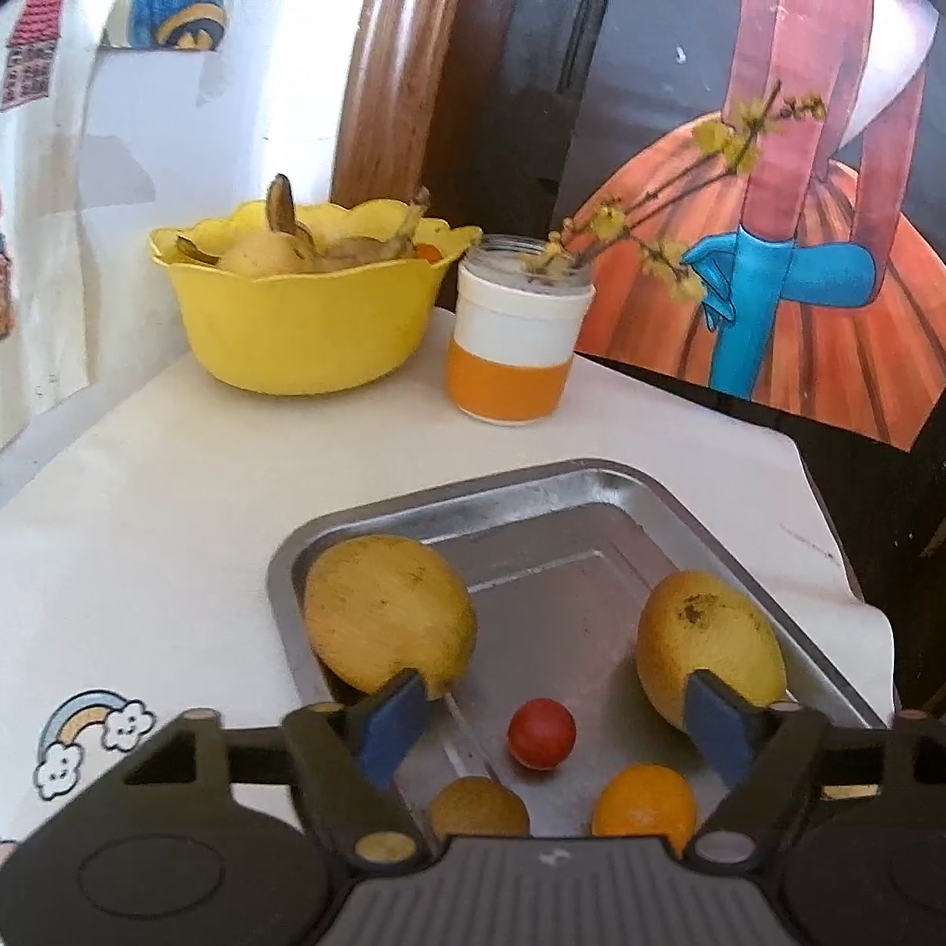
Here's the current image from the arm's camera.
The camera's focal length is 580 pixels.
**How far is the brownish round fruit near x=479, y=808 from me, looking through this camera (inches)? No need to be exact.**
It's about 6 inches away.

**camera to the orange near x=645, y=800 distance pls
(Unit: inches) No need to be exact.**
I'd estimate 6 inches.

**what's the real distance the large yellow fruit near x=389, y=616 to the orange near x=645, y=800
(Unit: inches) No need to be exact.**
About 4 inches apart.

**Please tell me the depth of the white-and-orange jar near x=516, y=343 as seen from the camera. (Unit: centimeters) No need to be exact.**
That's 32 centimeters.

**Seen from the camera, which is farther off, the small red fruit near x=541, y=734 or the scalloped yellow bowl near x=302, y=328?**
Probably the scalloped yellow bowl.

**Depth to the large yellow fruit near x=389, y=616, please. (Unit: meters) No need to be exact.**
The depth is 0.17 meters.

